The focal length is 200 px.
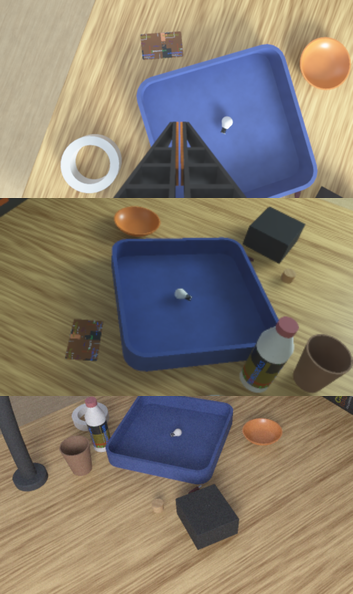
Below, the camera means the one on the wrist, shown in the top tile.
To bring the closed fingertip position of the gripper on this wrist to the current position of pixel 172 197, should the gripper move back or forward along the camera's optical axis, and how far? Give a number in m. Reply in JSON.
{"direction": "back", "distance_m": 0.045}

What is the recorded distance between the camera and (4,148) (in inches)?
48.69

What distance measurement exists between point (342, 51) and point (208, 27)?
0.286m

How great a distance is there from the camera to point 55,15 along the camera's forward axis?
4.133ft

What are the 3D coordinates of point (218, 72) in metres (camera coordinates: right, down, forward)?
(0.089, -0.056, 0.423)

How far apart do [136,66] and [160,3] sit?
144mm

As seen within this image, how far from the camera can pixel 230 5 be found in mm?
428

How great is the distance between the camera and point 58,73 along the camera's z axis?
4.129ft

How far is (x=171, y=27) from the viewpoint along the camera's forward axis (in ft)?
1.379

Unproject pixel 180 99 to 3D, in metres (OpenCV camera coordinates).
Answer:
(0.009, 0.002, 0.417)

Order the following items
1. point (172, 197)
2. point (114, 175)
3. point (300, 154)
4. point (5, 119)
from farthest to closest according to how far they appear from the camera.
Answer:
point (5, 119) > point (300, 154) > point (114, 175) > point (172, 197)

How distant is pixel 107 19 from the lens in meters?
0.413

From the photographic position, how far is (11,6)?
4.083 ft

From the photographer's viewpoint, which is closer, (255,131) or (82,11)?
(255,131)

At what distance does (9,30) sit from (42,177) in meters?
1.277

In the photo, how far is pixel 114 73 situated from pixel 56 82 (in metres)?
1.054

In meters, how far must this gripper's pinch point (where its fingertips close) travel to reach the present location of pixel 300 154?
0.422

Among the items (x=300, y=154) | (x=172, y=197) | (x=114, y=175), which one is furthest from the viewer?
(x=300, y=154)

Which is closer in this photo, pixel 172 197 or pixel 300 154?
pixel 172 197

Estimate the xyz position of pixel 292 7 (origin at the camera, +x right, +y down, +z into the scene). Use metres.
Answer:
(0.254, -0.201, 0.436)

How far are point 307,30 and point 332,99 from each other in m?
0.163

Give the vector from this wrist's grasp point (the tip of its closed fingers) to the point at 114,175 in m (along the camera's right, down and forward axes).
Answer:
(-0.121, 0.134, 0.284)

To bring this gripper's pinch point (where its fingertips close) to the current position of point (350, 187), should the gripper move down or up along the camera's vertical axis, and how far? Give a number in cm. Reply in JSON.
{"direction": "down", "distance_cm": 18.0}

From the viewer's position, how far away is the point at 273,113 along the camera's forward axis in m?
0.429

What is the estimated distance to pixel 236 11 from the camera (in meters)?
0.429

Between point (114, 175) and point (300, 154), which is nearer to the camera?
point (114, 175)

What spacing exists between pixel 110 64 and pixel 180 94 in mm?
155
